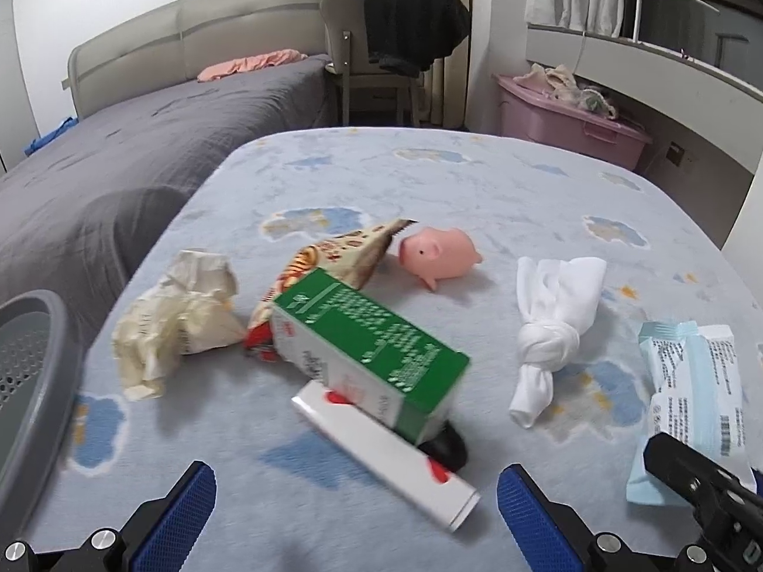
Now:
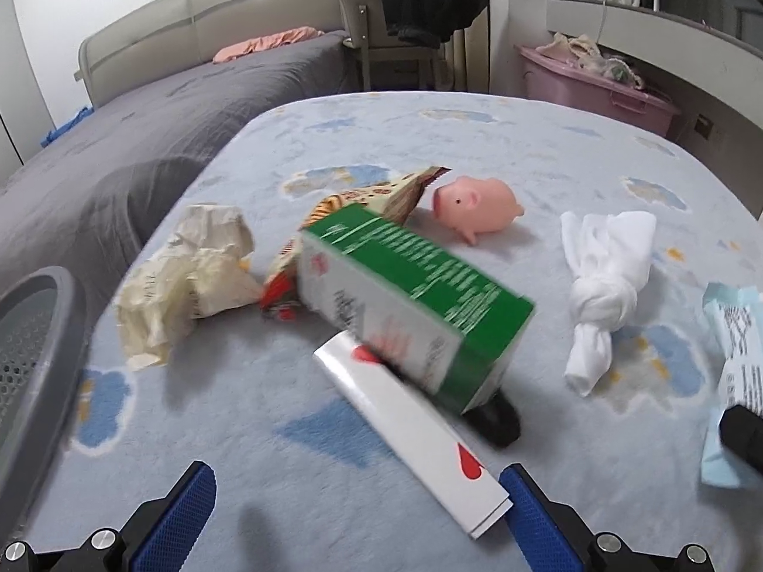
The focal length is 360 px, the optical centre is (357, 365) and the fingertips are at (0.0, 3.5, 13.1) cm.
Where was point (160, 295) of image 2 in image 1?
[155, 334]
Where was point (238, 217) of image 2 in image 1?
[225, 265]
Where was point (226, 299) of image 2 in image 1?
[214, 339]
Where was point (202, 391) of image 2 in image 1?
[192, 420]
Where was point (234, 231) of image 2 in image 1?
[221, 277]
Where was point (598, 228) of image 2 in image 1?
[550, 274]
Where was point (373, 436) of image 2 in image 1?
[342, 462]
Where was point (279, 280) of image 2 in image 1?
[259, 329]
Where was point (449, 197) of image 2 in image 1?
[413, 247]
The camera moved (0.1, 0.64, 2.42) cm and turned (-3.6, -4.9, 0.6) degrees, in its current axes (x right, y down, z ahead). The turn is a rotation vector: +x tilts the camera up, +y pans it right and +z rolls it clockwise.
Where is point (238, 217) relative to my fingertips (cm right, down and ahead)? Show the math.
Same point in image 1: (225, 265)
Lens distortion: too large to triangulate
Depth by eye ≈ 15.3 cm
Right of the camera ≈ -5.6 cm
Down from the camera ≈ -7.0 cm
From the fingertips = (right, down, depth) − fingertips = (-5.6, -7.0, 15.3) − (0.0, 3.5, 13.1) = (-5.6, -10.5, 2.2) cm
Would closing now pinch that exact spot? no
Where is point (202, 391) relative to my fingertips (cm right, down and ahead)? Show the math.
Same point in image 1: (192, 420)
Lens distortion: too large to triangulate
Depth by eye ≈ 15.2 cm
Right of the camera ≈ -7.1 cm
Down from the camera ≈ 1.2 cm
From the fingertips = (right, down, depth) − fingertips = (-7.1, 1.2, 15.2) − (0.0, 3.5, 13.1) = (-7.1, -2.3, 2.1) cm
Would closing now pinch that exact spot? no
